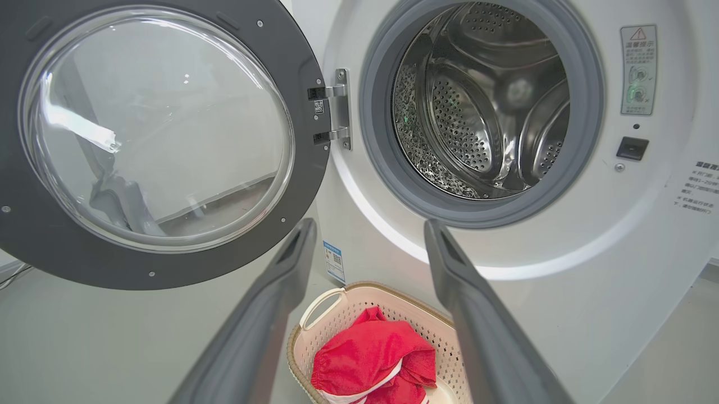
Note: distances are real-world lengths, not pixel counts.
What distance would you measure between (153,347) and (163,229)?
1.312 feet

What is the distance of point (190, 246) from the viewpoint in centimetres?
38.0

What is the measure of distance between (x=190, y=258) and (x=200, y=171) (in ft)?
0.414

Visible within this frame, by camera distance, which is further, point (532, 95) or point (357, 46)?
point (532, 95)

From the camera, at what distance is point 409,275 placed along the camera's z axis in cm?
50.5

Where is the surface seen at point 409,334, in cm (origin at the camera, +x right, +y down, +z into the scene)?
(8.5, 19.0, 46.7)

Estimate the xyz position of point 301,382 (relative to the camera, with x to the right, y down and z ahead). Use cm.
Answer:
(-8.4, 22.9, 39.0)

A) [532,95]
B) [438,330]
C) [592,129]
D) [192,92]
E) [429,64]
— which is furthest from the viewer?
[429,64]

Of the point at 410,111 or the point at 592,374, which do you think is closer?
the point at 592,374

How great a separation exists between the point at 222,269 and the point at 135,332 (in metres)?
0.403

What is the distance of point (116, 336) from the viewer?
60.9cm

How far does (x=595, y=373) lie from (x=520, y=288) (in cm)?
15.5

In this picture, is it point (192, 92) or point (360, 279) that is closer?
point (192, 92)

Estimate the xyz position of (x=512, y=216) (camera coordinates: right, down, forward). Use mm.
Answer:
(200, -9, 357)

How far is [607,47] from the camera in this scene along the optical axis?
23.9cm

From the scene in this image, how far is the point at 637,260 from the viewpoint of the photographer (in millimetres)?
276

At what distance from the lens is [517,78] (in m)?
0.606

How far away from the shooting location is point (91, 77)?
266mm

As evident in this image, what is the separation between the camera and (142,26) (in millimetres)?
275

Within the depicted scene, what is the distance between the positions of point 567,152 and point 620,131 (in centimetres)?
4.7

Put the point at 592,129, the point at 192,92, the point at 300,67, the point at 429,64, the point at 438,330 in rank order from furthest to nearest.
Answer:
1. the point at 429,64
2. the point at 438,330
3. the point at 300,67
4. the point at 192,92
5. the point at 592,129

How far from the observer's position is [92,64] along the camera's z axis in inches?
10.35

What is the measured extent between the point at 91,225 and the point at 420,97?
73.6 cm
